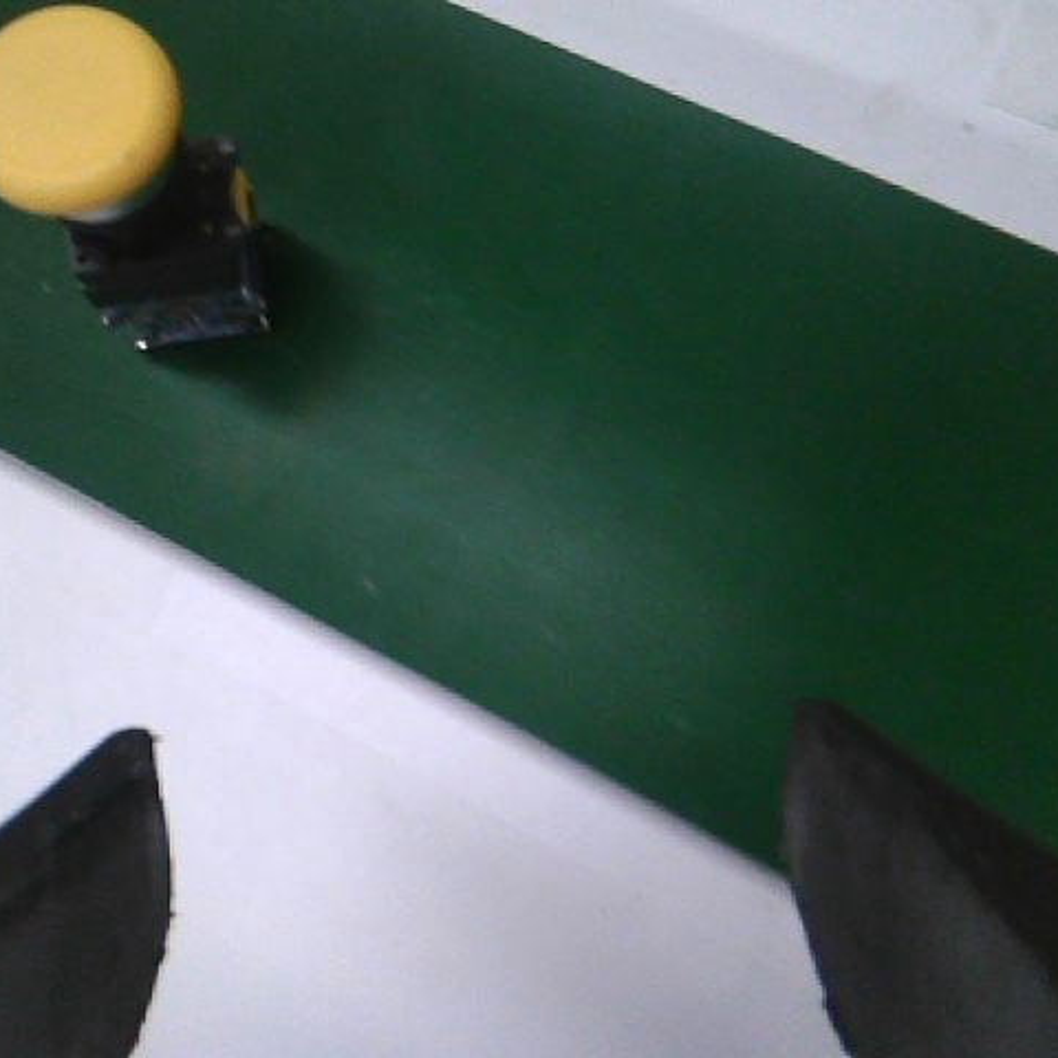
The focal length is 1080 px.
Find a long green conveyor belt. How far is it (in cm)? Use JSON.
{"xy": [642, 419], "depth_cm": 24.6}
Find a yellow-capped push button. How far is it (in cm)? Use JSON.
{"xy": [69, 98], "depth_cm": 19.5}
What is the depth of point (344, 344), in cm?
25.4
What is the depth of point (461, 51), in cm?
27.0
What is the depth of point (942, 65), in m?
0.335
